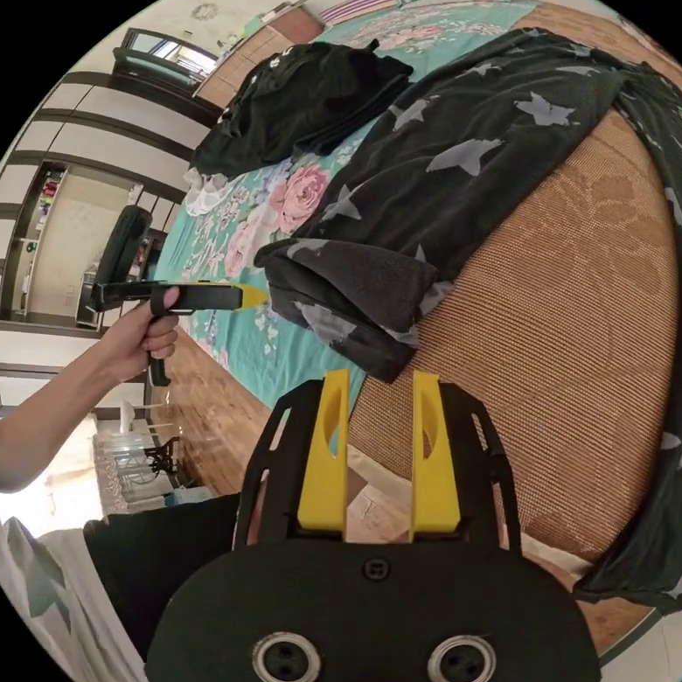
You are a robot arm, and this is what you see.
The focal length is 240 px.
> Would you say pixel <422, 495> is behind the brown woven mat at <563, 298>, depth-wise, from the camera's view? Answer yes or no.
No
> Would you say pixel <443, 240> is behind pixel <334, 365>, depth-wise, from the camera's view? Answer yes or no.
No
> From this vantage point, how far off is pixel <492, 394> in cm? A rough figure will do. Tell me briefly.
Close to 15 cm.
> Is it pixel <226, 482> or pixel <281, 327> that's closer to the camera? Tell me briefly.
Pixel <281, 327> is closer to the camera.
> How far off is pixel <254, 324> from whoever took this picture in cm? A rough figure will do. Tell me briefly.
32 cm from the camera.
